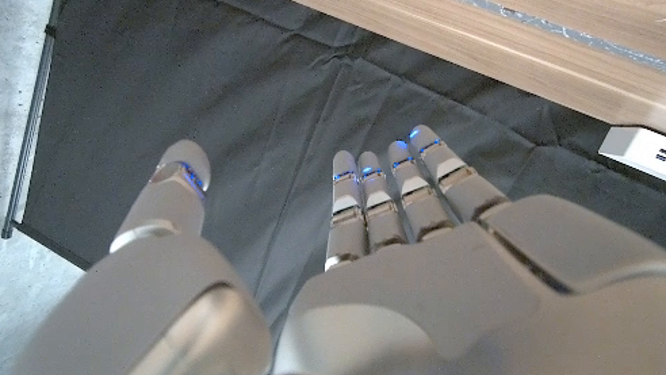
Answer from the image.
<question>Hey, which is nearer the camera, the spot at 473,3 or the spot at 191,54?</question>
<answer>The spot at 473,3</answer>
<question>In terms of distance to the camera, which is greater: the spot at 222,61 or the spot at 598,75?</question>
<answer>The spot at 222,61</answer>
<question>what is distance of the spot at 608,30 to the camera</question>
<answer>0.222 m</answer>
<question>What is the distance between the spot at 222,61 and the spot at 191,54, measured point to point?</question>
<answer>0.080 m</answer>
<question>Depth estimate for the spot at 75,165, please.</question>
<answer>0.858 m</answer>
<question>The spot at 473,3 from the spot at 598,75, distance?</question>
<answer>0.167 m</answer>
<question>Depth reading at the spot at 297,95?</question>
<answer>0.642 m</answer>
